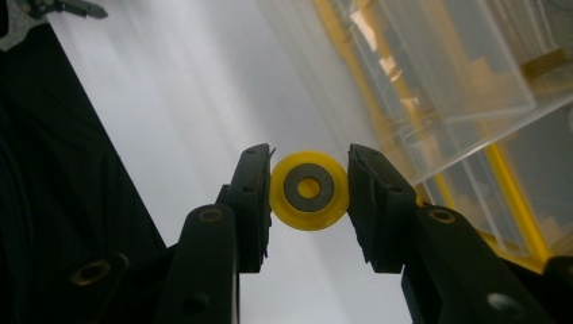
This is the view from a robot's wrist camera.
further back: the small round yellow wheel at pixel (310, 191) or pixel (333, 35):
Pixel (333, 35).
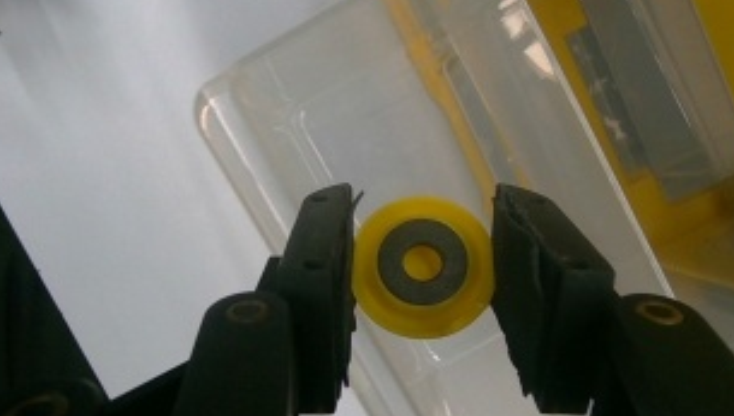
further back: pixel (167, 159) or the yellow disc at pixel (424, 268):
Pixel (167, 159).
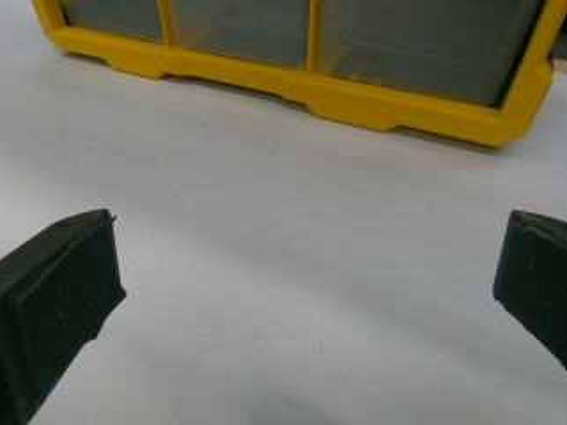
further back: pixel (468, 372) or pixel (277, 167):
Pixel (277, 167).
